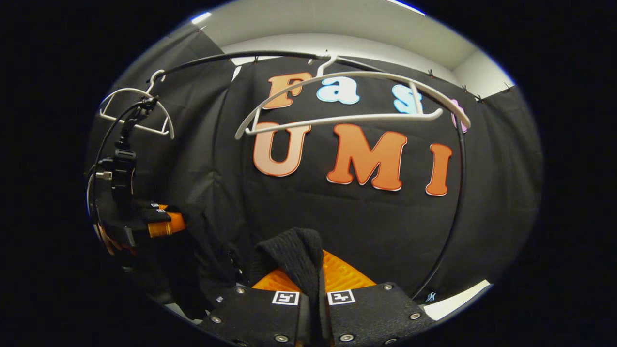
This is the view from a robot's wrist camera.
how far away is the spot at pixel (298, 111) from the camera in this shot roughly 0.760 m
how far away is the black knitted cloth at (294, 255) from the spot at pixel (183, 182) roughly 0.878 m
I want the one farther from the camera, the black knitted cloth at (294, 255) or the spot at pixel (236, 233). the spot at pixel (236, 233)
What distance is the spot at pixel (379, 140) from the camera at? roughly 0.679 m
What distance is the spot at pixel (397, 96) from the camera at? roughly 0.669 m
